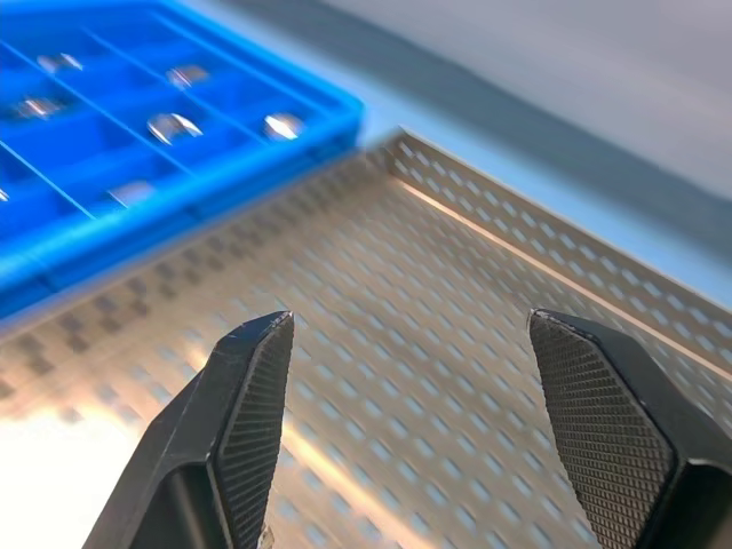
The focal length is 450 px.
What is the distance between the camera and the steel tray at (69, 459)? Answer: Approximately 19.4 cm.
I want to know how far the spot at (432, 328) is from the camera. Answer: Close to 28.7 cm.
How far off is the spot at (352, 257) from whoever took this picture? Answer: Somewhere near 31.3 cm.
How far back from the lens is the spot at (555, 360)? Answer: Depth: 9.1 cm.
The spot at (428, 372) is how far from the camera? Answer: I'd say 26.4 cm.
